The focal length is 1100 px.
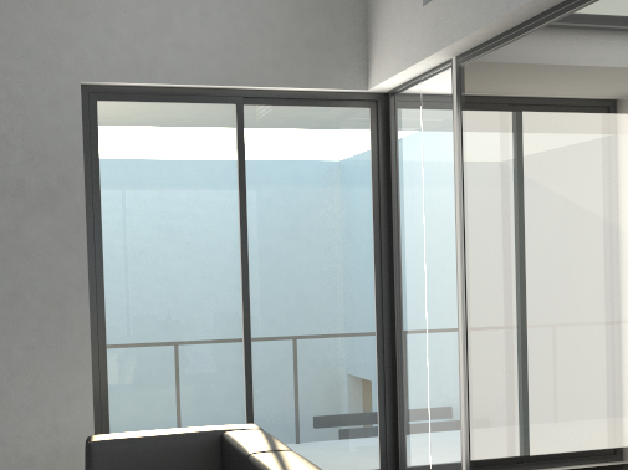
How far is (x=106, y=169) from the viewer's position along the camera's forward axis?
283 inches

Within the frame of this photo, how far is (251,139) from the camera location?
7451 millimetres

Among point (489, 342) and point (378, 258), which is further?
point (378, 258)

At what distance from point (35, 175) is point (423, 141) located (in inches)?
94.1

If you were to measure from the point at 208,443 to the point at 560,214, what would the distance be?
2.23m

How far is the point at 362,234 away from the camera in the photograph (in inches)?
300

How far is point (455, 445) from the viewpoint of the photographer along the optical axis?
647 cm

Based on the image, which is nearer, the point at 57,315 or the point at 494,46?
the point at 494,46

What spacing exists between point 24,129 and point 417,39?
8.06 ft

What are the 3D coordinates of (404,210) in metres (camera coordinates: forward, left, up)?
(7.32, -0.60, 0.16)

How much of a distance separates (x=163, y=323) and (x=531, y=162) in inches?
115

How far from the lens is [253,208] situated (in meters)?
7.44

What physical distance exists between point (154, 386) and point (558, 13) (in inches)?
143

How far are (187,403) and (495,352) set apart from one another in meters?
2.34

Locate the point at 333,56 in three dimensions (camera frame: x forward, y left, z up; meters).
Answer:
(7.47, -0.14, 1.18)

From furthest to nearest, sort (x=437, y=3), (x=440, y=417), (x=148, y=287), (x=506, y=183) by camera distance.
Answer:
1. (x=148, y=287)
2. (x=440, y=417)
3. (x=437, y=3)
4. (x=506, y=183)

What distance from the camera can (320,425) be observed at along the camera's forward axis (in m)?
7.49

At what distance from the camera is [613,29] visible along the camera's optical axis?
15.0 feet

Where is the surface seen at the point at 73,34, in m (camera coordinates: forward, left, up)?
(7.08, 1.46, 1.23)

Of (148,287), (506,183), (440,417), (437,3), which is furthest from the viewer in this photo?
(148,287)

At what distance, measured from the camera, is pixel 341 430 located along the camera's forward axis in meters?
7.53

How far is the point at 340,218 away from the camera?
7579mm

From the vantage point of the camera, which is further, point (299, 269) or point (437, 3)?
point (299, 269)
